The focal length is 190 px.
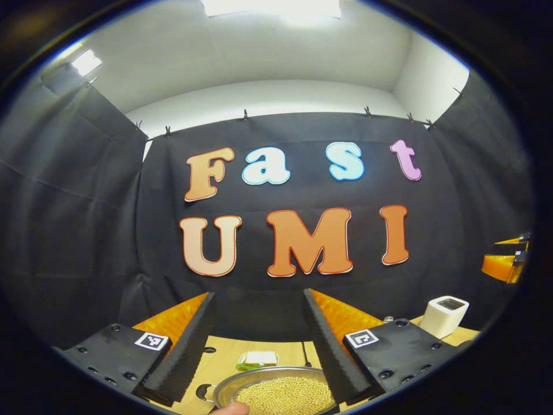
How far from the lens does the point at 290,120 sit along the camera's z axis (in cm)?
96.2

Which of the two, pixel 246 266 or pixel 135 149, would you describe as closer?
pixel 246 266

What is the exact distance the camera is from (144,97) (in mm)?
1972

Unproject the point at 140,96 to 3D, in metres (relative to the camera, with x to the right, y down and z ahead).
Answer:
(-2.234, -2.219, 1.897)

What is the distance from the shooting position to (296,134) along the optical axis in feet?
2.99

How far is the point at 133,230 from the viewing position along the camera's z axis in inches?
29.11

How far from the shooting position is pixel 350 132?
863 mm

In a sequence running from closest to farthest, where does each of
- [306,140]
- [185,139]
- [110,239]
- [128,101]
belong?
[110,239]
[306,140]
[185,139]
[128,101]

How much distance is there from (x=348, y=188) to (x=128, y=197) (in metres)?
1.13

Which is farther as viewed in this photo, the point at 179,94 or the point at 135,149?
the point at 179,94

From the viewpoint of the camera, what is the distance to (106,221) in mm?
566

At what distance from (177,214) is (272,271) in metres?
0.56

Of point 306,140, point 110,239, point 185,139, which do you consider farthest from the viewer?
point 185,139

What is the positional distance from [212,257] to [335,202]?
58.7 cm

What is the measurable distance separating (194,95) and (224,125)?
1.99 m

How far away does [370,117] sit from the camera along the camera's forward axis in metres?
0.89

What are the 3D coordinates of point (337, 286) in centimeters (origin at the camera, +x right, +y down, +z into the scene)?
(25.6, 35.8, 65.3)

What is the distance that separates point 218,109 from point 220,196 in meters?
1.97

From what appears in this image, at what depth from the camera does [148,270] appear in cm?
68.5

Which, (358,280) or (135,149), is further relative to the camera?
(135,149)

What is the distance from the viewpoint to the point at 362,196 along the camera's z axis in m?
0.73

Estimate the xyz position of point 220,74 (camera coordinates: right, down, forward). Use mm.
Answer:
(-735, -2231, 1904)

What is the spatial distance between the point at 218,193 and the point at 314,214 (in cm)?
45.9
